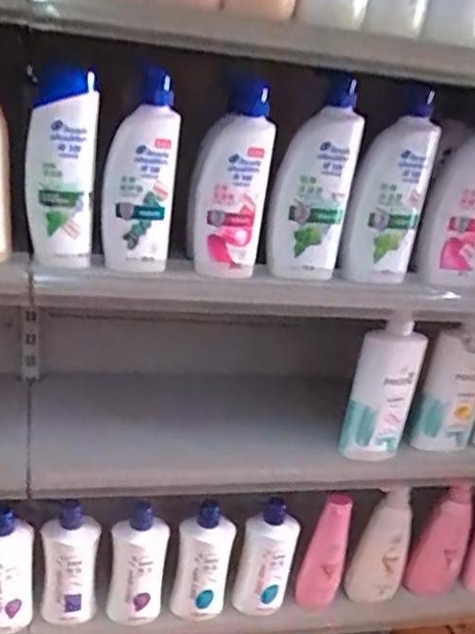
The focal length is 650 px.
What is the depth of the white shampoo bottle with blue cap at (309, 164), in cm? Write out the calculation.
Endpoints: (337, 74), (293, 280)
Real size ~ 25.9 cm
Apparent size = sqrt((337 - 293)**2 + (280 - 74)**2) = 211 px
Depth = focal length * real size / apparent size = 650 * 25.9 / 211 = 79.8 cm
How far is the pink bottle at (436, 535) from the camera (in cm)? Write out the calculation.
Endpoints: (461, 483), (424, 596)
Real size ~ 23.0 cm
Apparent size = sqrt((461 - 424)**2 + (596 - 483)**2) = 119 px
Depth = focal length * real size / apparent size = 650 * 23.0 / 119 = 125.6 cm
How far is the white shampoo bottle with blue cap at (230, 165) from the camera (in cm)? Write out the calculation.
Endpoints: (247, 77), (215, 277)
Real size ~ 24.0 cm
Apparent size = sqrt((247 - 215)**2 + (277 - 77)**2) = 203 px
Depth = focal length * real size / apparent size = 650 * 24.0 / 203 = 76.8 cm
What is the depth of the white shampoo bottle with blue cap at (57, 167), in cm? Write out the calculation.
Endpoints: (65, 67), (55, 266)
Real size ~ 22.0 cm
Apparent size = sqrt((65 - 55)**2 + (266 - 67)**2) = 199 px
Depth = focal length * real size / apparent size = 650 * 22.0 / 199 = 71.9 cm
